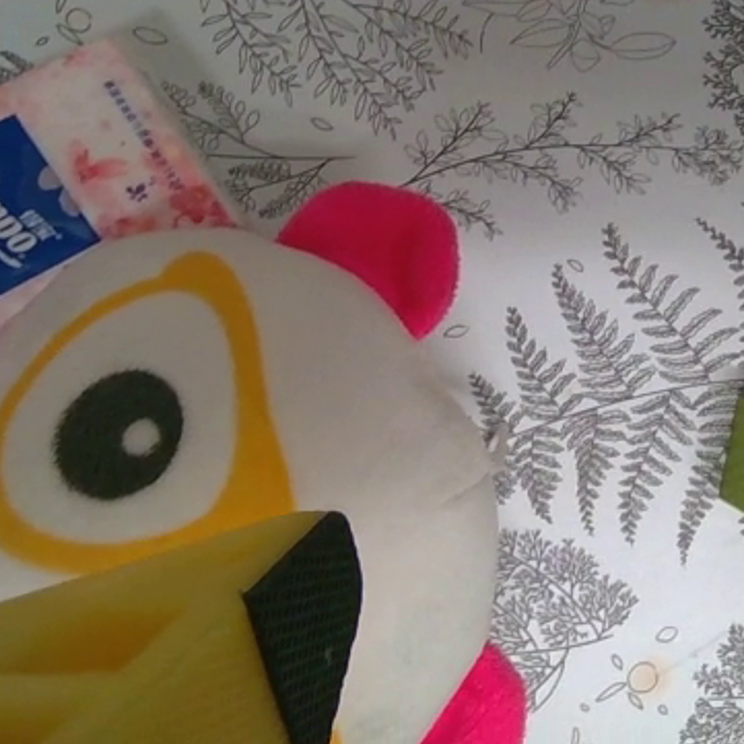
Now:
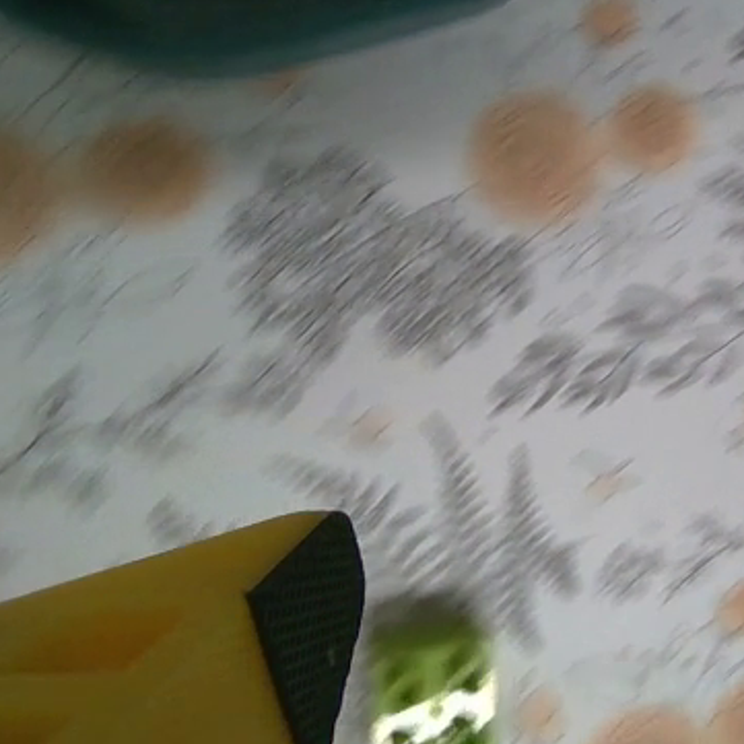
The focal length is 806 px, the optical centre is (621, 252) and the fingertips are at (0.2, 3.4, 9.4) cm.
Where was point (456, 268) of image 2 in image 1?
out of view
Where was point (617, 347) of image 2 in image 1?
out of view
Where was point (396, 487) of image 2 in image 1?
out of view
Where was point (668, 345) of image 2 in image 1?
out of view
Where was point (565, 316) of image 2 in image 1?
out of view
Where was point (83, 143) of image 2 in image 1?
out of view
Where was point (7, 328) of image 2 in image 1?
[540, 42]
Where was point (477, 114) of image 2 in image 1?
out of view
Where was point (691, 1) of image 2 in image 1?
out of view
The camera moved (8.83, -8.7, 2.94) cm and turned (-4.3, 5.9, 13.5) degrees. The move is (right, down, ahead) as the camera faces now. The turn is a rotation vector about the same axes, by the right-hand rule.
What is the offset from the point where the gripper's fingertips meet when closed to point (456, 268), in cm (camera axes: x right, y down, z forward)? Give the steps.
In image 1: out of view, so can't triangulate
Estimated depth ≈ 23.8 cm
Right of the camera = (x - centre x) · depth / focal length = (456 - 621) · 23.8 / 806 = -4.9 cm
Down from the camera = (y - centre y) · depth / focal length = (268 - 252) · 23.8 / 806 = 0.5 cm
From the fingertips = (right, down, depth) - fingertips = (-4.9, 0.5, 23.8) - (0.2, 3.4, 9.4) = (-5.1, -2.9, 14.4) cm
Between the fingers? no
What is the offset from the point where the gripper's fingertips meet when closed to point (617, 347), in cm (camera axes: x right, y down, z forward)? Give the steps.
In image 1: out of view, so can't triangulate
Estimated depth ≈ 25.5 cm
Right of the camera = (x - centre x) · depth / focal length = (617 - 621) · 25.5 / 806 = -0.1 cm
Down from the camera = (y - centre y) · depth / focal length = (347 - 252) · 25.5 / 806 = 3.0 cm
From the fingertips = (right, down, depth) - fingertips = (-0.1, 3.0, 25.5) - (0.2, 3.4, 9.4) = (-0.3, -0.4, 16.1) cm
Between the fingers? no
